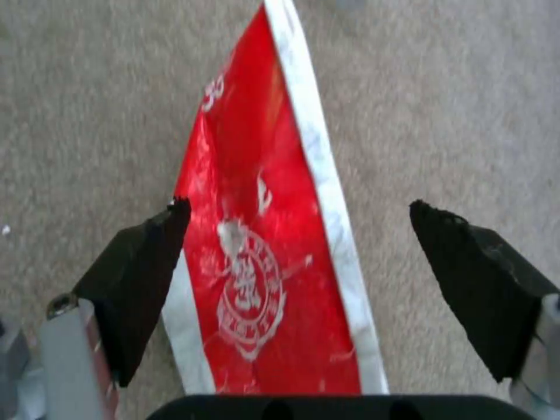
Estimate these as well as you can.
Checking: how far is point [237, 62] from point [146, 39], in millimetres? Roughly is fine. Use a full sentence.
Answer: Taking depth into account, point [237, 62] and point [146, 39] are 73 millimeters apart.
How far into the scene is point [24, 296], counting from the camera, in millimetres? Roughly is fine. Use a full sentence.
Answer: The distance from the camera to point [24, 296] is 122 millimeters.
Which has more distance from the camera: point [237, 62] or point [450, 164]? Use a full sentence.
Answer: Depth comparison of point [450, 164] and point [237, 62]: the farther is point [450, 164].
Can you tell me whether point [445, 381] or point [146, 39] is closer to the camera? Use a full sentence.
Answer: Measured from the camera, the closer of point [445, 381] and point [146, 39] is point [146, 39].
